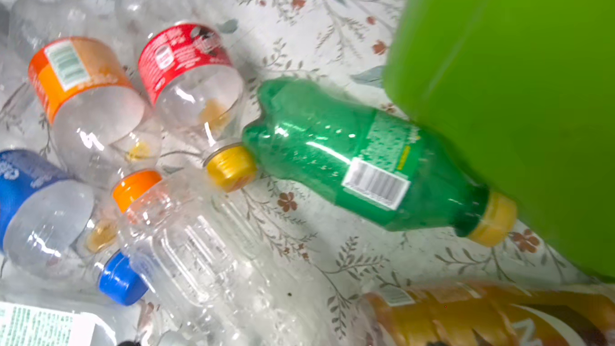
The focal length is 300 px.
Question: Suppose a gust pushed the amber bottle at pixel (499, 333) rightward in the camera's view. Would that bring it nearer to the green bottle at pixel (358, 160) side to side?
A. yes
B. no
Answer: B

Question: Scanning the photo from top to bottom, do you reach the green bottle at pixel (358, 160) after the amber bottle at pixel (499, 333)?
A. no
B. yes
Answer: A

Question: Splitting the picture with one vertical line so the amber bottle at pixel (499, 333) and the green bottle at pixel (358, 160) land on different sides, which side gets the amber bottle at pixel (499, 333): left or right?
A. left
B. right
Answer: B

